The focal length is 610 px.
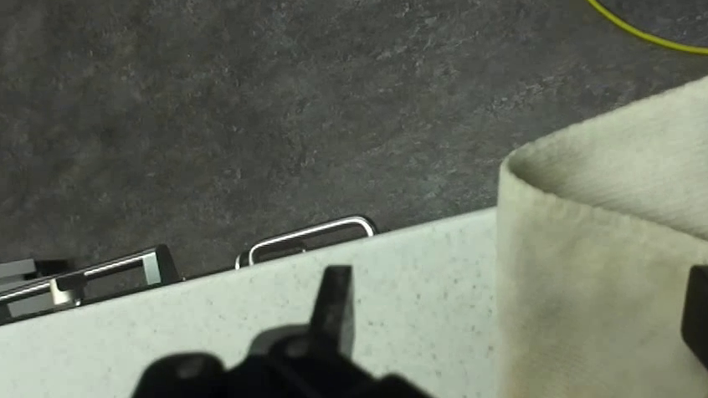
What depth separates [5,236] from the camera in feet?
6.698

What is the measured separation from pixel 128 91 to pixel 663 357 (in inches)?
65.98

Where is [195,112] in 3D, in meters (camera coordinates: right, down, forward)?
(-0.389, -0.214, 1.553)

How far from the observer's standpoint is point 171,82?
158.8 cm

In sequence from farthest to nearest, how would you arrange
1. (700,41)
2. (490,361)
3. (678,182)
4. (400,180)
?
(400,180)
(700,41)
(490,361)
(678,182)

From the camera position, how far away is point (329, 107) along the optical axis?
134.7 cm

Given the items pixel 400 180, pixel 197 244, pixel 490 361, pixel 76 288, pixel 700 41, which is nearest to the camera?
pixel 490 361

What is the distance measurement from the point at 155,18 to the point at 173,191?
17.21 inches

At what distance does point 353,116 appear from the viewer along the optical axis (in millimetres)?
1316

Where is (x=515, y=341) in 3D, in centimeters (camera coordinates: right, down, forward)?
(5.5, 4.8, 20.4)

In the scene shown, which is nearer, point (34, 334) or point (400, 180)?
point (34, 334)

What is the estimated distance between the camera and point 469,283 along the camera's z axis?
21.6 centimetres

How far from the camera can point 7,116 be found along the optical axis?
198.3 cm

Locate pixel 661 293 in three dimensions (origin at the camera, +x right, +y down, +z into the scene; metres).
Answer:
(0.093, 0.028, 0.179)

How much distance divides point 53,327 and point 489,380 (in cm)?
26.3

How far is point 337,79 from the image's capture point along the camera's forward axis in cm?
132.8

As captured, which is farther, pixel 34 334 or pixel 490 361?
pixel 34 334

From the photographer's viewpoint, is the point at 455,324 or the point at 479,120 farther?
the point at 479,120

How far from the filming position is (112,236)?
5.793 ft

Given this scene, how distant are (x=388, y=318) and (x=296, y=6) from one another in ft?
4.030

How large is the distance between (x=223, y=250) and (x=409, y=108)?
620mm

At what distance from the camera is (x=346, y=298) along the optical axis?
13.9 centimetres

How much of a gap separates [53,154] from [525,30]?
4.674ft
